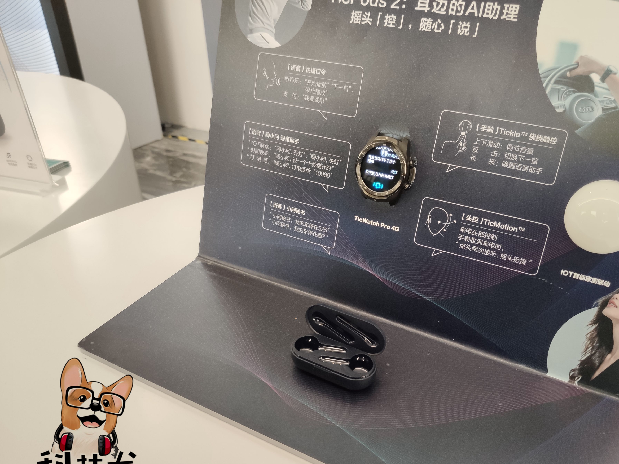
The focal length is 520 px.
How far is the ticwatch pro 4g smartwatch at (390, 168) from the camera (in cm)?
42.4
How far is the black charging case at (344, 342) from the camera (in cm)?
39.7
